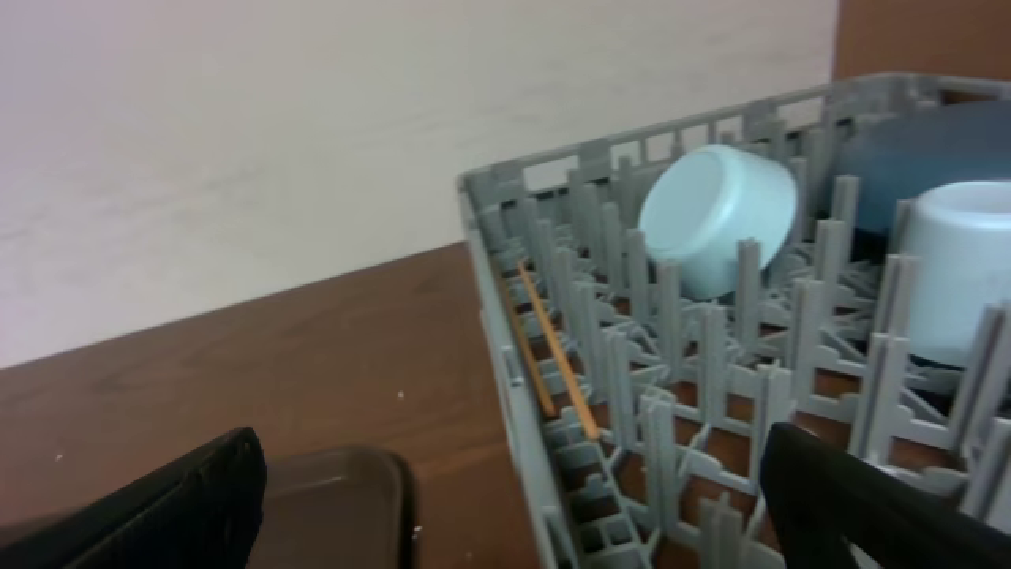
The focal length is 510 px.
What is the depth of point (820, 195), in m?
0.464
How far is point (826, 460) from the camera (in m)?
0.077
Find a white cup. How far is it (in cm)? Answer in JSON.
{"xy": [956, 234], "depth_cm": 26.0}
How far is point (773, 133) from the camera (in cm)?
53.5
